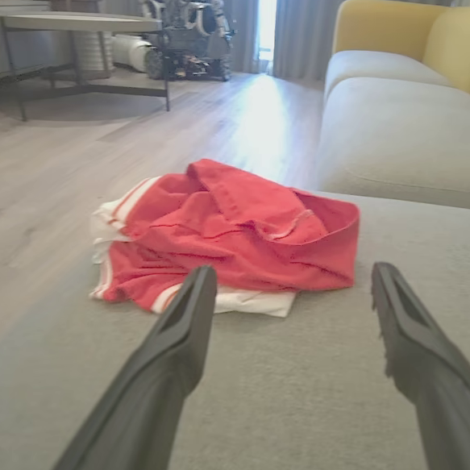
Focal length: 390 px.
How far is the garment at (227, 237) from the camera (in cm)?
34.7
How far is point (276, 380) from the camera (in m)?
0.257
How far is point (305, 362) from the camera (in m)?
0.270
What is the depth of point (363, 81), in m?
1.462
